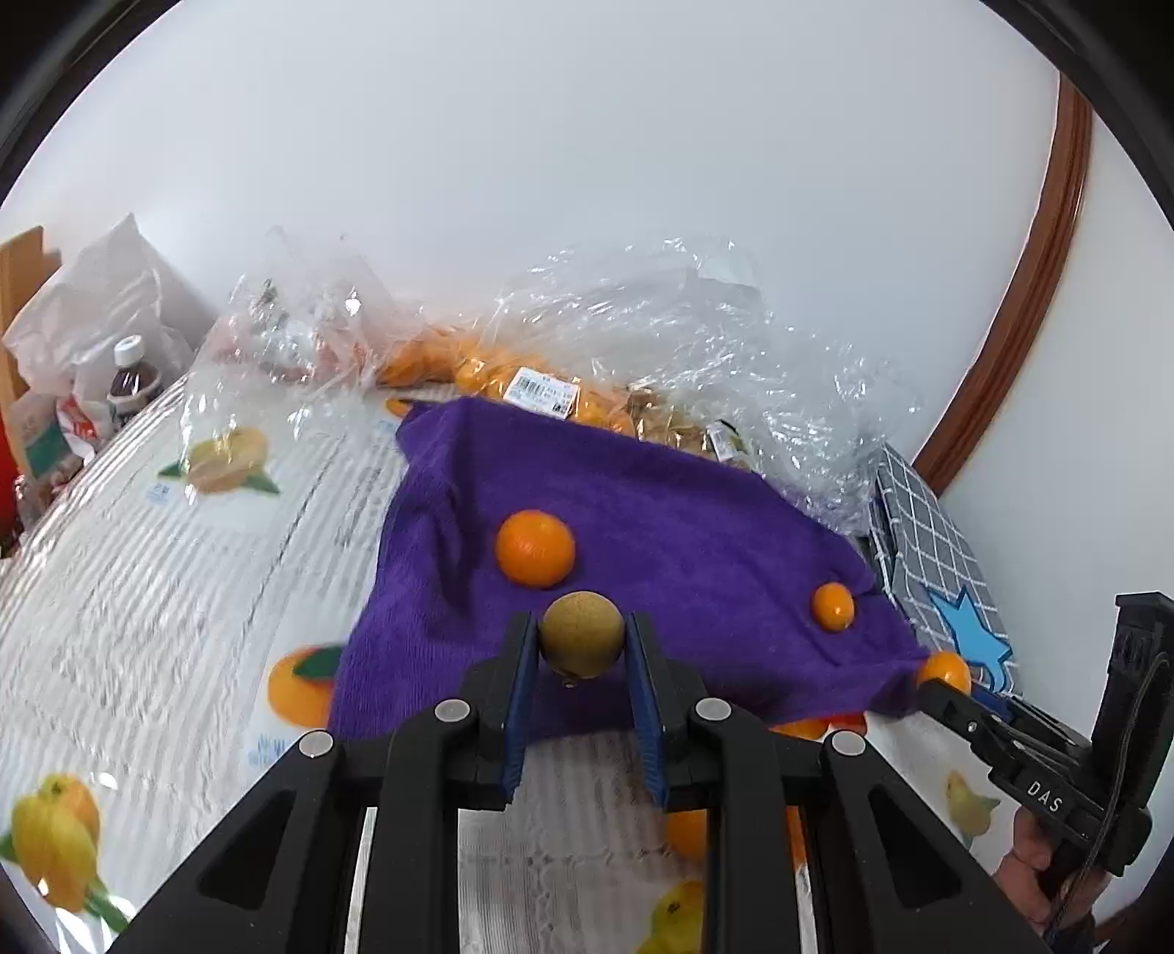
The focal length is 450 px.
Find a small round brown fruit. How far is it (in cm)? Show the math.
Pixel: (582, 633)
Opposite edges: (581, 591), (581, 679)
Size in the image = 679 - 591 = 88 px
Actual size: about 2.4 cm
Depth = focal length * actual size / size in the image = 450 * 2.4 / 88 = 12.3 cm
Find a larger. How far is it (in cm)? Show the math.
Pixel: (534, 547)
Opposite edges: (494, 549), (576, 549)
Size in the image = 576 - 494 = 82 px
Actual size: about 4.1 cm
Depth = focal length * actual size / size in the image = 450 * 4.1 / 82 = 22.5 cm
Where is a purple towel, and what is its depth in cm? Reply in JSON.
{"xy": [683, 536], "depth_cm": 31.6}
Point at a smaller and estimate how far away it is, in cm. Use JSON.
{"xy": [833, 606], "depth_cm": 27.5}
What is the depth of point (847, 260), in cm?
40.9
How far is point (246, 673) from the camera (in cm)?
13.5
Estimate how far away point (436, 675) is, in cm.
14.0
